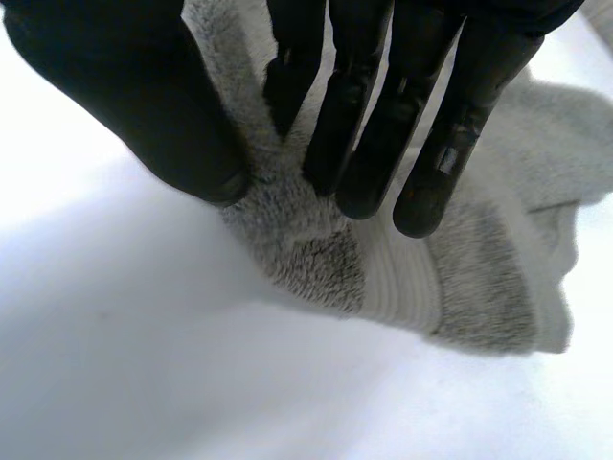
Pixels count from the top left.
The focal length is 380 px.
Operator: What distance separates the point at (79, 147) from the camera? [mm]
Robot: 160
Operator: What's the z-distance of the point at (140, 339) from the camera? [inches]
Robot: 6
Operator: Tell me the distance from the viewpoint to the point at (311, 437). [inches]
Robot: 6
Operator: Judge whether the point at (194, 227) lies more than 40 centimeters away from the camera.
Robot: nope
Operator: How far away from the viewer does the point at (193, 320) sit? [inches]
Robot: 6
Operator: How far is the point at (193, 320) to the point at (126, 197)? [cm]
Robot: 6
